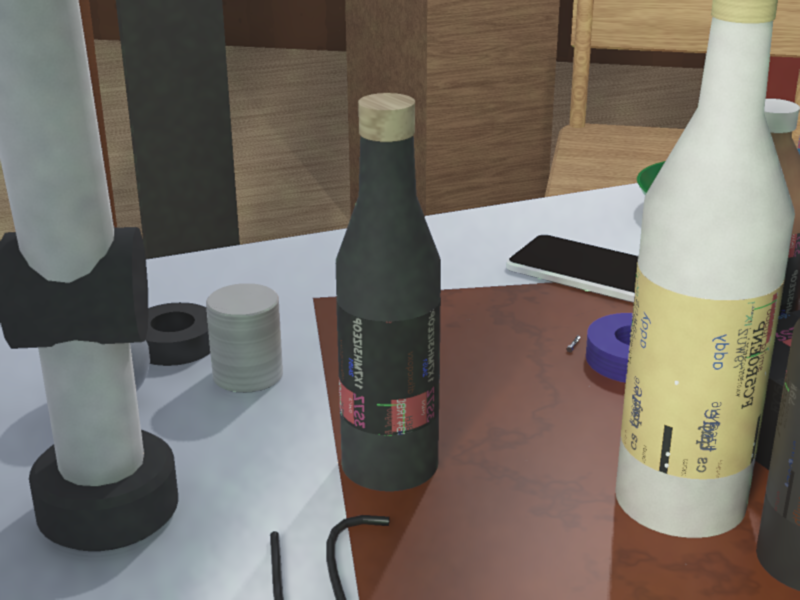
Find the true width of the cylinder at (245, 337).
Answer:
Maybe 48 mm.
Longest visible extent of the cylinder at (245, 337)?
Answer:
About 75 mm.
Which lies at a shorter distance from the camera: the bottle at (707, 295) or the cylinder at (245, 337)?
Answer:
The bottle, it seems.
